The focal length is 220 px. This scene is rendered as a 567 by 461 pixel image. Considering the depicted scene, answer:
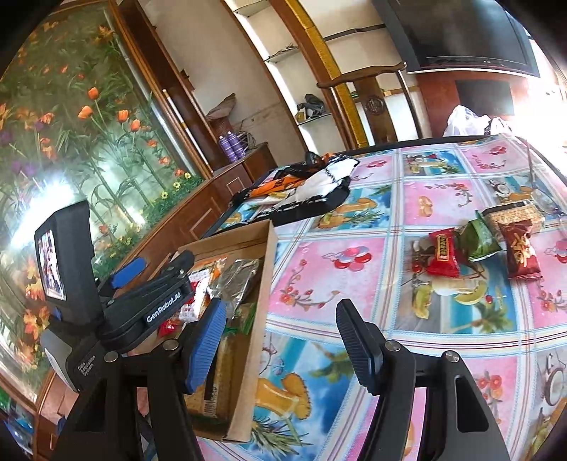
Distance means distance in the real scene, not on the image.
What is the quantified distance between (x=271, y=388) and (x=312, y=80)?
5.296 feet

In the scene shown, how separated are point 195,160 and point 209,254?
116.4 cm

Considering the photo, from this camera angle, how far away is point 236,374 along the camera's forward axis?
184 mm

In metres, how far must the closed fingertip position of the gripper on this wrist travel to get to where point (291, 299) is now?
0.12

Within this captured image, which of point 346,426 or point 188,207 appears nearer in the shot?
point 346,426

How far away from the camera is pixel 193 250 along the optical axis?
0.39 m

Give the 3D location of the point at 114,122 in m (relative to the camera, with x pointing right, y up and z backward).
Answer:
(-0.972, 0.722, -0.846)

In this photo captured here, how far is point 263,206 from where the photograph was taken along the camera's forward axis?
1.671 feet

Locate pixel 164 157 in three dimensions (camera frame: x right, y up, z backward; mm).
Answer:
(-746, 562, -1186)

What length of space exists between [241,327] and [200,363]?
149 mm

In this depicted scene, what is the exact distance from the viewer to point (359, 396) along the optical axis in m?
0.13

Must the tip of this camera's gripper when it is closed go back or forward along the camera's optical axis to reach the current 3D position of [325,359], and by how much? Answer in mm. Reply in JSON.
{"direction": "forward", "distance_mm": 44}

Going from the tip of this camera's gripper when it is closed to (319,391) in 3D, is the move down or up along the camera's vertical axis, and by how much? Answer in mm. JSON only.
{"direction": "down", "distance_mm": 86}

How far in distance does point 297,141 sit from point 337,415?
5.670 feet

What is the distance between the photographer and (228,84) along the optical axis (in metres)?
1.40

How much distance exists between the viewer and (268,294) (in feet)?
0.84

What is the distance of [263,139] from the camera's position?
1.67 metres

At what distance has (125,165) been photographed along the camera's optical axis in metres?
0.96

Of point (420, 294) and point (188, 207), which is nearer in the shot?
point (420, 294)

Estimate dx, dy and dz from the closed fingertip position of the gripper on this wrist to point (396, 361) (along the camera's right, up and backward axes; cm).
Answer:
(4.1, -0.6, 6.7)

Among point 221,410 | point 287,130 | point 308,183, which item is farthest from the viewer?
point 287,130

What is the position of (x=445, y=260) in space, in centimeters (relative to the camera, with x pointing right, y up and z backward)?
(16.0, -1.5, -16.5)

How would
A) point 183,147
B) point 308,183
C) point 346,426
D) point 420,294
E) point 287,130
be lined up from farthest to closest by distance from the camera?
1. point 287,130
2. point 183,147
3. point 308,183
4. point 420,294
5. point 346,426

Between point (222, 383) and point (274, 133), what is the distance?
5.787 ft

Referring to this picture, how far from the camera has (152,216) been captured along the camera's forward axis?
1.09m

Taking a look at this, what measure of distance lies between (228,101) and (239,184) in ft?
2.45
